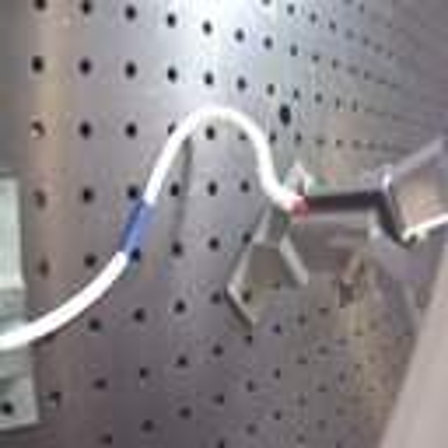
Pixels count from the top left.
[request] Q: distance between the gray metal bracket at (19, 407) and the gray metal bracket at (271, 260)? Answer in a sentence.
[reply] The gray metal bracket at (271, 260) lies at a distance from the gray metal bracket at (19, 407) of about 157 mm.
